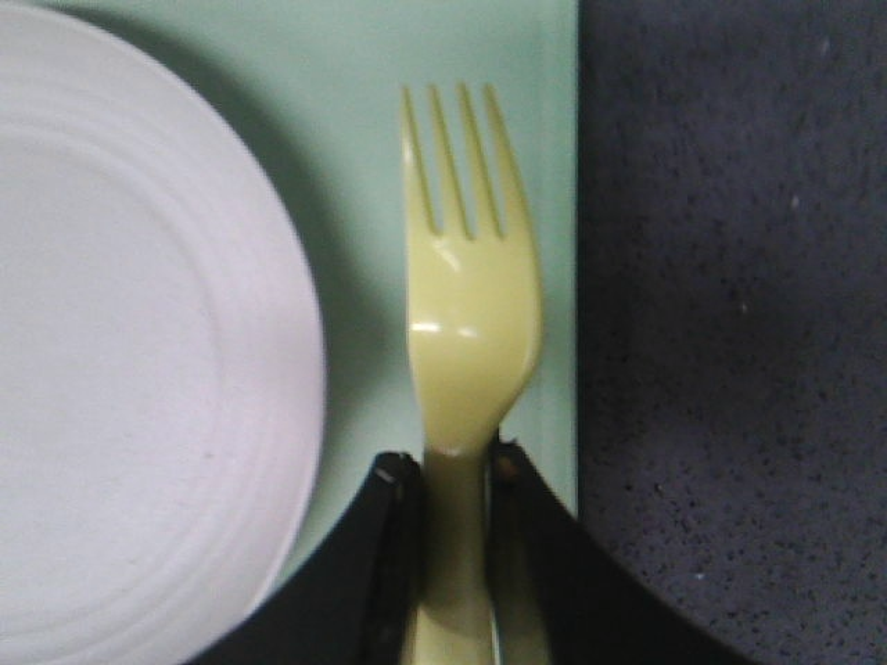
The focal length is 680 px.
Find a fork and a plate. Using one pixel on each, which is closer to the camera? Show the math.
Fork: at (476, 284), depth ≈ 11.2 cm
Plate: at (161, 342), depth ≈ 21.4 cm
Comparison: 11.2 < 21.4
Closer to the camera: fork
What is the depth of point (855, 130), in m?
0.211
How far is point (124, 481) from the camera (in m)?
0.216
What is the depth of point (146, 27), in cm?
21.3
